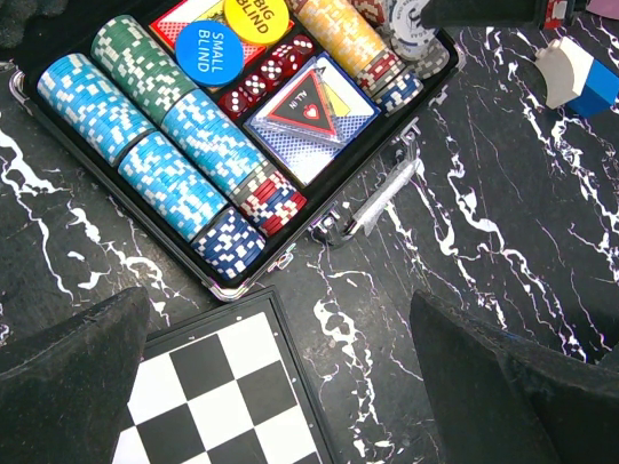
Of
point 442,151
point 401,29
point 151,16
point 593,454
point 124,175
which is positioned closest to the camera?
point 593,454

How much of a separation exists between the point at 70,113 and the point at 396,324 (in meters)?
0.289

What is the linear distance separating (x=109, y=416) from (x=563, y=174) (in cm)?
47.6

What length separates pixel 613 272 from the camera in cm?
46.3

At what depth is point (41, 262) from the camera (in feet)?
0.972

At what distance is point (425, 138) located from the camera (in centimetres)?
41.4

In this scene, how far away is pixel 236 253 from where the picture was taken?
0.964 feet

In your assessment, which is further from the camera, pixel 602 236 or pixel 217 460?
pixel 602 236

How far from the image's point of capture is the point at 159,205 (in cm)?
28.9

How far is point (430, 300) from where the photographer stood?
0.433 ft

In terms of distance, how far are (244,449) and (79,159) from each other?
0.224 metres

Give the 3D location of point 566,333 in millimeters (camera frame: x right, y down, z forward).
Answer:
(243, 96, 432)

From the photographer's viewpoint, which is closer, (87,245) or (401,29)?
(87,245)

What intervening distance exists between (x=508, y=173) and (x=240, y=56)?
27.3 centimetres

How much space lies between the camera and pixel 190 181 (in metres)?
0.291

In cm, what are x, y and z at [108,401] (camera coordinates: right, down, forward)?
(-5.2, 4.4, 11.2)

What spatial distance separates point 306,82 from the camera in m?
0.335

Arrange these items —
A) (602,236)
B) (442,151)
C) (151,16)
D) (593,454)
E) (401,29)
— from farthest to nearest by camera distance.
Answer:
1. (602,236)
2. (442,151)
3. (401,29)
4. (151,16)
5. (593,454)

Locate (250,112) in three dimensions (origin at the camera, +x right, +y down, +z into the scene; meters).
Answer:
(-0.045, -0.089, 0.337)

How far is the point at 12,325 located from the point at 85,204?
0.311 feet

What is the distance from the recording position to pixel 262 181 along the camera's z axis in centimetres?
30.7

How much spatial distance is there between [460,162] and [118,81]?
298 millimetres
